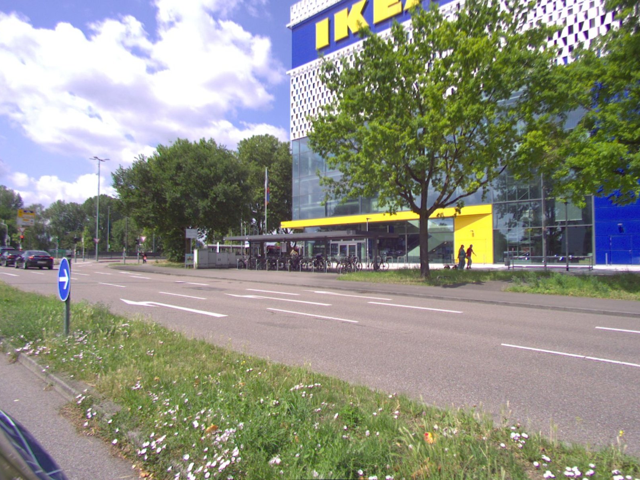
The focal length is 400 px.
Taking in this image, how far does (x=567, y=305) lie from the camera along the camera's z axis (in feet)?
40.0

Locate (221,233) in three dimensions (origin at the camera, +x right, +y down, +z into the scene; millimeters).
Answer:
(-15495, -945, 63305)

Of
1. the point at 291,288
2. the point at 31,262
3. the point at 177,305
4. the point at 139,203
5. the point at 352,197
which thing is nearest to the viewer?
the point at 177,305

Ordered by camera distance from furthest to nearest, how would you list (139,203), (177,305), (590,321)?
(139,203), (177,305), (590,321)

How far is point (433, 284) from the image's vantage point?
18.6 meters

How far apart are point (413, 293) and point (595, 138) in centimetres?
899

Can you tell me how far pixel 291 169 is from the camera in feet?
217

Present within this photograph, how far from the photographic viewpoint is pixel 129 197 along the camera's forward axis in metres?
35.6

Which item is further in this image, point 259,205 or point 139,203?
point 259,205

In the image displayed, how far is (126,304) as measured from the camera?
11.0 meters

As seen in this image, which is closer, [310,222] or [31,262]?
[31,262]

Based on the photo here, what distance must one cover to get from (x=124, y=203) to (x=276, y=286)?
21.8m

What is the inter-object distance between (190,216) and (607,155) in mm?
34069

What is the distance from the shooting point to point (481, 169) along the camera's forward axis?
55.0 ft

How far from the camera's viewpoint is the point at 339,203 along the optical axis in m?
21.4

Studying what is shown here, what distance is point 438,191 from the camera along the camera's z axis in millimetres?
23757

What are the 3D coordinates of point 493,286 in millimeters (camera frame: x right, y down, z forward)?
(7791, 2020, 17666)

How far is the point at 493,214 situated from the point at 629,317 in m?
24.9

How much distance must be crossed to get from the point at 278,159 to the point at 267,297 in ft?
176

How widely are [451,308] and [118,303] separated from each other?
30.7 ft

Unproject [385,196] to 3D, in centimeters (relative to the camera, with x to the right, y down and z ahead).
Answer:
(330, -214, 2001)

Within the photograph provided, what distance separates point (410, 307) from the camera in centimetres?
1200

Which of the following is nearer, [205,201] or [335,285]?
[335,285]
